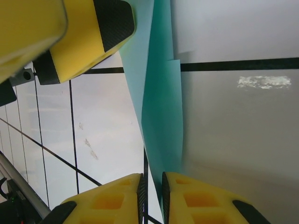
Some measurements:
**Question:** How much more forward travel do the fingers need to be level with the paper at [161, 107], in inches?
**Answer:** 1.0 inches

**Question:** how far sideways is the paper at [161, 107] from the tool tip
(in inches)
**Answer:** Right by 0.2 inches

